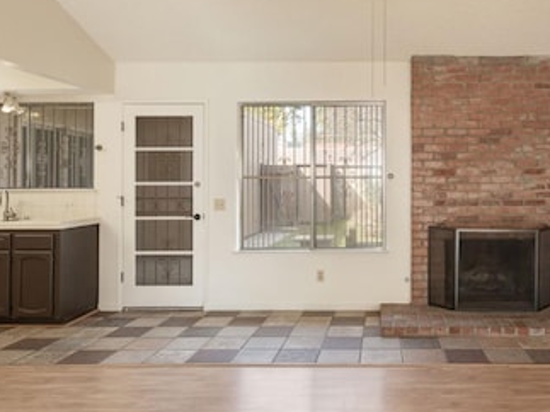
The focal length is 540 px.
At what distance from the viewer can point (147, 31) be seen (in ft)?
16.3

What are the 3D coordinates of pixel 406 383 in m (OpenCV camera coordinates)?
(0.80, 1.07, 3.24)

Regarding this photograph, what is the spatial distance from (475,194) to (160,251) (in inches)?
123

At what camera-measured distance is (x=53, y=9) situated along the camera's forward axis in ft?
15.3

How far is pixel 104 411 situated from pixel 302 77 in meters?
3.33

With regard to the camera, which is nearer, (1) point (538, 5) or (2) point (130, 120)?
(1) point (538, 5)

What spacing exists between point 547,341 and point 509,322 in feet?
1.09

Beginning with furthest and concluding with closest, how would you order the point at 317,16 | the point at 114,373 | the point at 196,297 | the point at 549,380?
the point at 196,297, the point at 317,16, the point at 114,373, the point at 549,380

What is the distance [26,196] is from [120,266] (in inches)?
46.1

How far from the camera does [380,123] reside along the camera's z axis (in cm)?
514

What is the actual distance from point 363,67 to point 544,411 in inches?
136

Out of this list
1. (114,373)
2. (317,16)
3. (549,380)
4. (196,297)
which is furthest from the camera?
(196,297)

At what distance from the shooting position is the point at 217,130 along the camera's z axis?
5.44 meters

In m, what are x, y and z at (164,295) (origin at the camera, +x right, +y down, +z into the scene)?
(-1.03, 0.86, 5.62)

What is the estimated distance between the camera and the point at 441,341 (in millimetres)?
4152

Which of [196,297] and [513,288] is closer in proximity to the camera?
[513,288]

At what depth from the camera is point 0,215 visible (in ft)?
19.4

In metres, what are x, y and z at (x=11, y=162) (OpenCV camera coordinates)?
(-2.55, -0.45, 5.90)

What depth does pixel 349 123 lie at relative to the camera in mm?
5232

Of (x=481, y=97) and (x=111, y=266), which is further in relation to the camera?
(x=111, y=266)

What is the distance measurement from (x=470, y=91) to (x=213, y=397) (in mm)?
3452

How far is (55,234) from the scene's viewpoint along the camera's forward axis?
201 inches

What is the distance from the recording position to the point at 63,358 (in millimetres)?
4234
